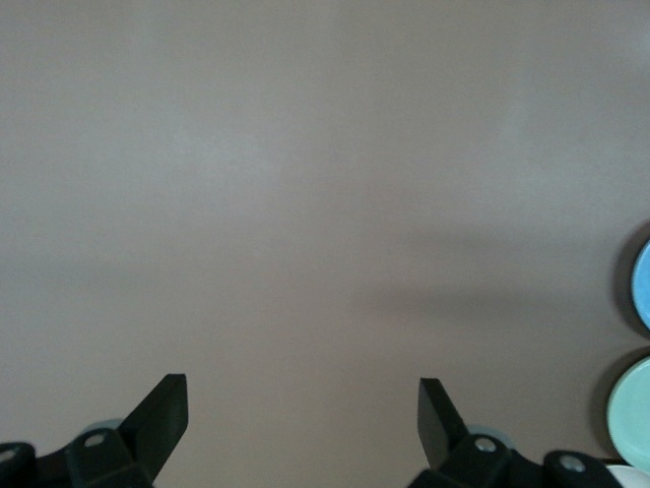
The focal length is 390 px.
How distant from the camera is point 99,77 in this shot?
54.2 cm

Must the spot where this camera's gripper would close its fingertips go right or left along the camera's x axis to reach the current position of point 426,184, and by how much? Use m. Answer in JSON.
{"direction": "right", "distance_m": 0.147}

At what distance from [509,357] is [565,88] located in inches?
15.13

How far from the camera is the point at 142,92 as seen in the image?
0.54 metres

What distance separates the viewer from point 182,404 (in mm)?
148

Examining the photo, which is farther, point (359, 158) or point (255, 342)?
point (255, 342)

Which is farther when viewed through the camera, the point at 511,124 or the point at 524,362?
the point at 524,362

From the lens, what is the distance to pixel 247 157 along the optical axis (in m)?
0.55

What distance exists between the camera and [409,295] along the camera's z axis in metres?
0.57

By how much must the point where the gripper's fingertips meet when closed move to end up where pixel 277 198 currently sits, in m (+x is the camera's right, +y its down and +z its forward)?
(-0.061, -0.132, 0.394)

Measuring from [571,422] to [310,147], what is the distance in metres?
0.56

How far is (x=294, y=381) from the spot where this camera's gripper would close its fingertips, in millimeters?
452

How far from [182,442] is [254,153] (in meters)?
0.46

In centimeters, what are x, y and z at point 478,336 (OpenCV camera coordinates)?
(22.1, 12.9, 57.6)

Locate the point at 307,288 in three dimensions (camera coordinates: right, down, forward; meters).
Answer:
(-0.030, 0.058, 0.573)

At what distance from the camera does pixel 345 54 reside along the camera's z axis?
530mm

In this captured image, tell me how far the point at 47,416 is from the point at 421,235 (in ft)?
2.10

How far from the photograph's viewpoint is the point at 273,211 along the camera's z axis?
56.0cm

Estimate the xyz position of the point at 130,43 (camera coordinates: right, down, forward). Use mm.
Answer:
(-271, -281, 535)

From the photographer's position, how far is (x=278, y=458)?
61.0cm

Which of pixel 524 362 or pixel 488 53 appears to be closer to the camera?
pixel 488 53

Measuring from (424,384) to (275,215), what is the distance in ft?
1.46

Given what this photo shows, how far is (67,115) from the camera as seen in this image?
1.802 feet

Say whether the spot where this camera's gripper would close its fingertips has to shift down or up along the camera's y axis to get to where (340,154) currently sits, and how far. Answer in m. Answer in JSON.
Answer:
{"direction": "up", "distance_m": 0.193}

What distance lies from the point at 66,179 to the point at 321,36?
0.41 metres
